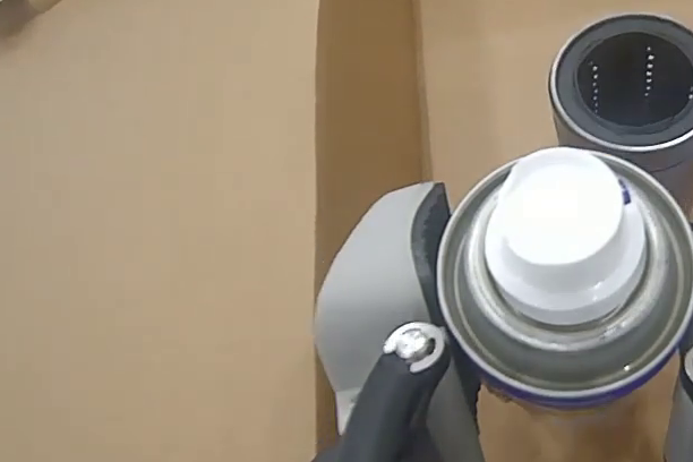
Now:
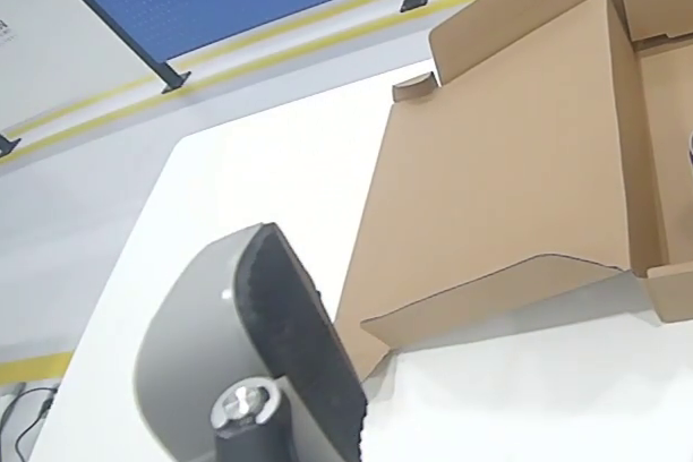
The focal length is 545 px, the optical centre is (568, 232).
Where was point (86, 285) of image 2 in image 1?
out of view
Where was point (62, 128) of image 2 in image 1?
out of view
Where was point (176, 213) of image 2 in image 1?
out of view
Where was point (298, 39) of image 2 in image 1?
out of view
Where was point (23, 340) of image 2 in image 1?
out of view
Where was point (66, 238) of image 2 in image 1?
out of view
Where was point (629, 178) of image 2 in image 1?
hidden
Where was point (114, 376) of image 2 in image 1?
out of view
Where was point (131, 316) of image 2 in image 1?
out of view
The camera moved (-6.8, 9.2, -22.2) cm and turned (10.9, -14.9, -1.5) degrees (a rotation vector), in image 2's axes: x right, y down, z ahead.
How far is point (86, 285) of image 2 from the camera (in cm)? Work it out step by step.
Same point in image 1: out of view, so can't triangulate
Depth by eye ≈ 209.4 cm
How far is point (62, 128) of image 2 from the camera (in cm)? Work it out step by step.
Same point in image 1: out of view, so can't triangulate
Depth by eye ≈ 307.8 cm
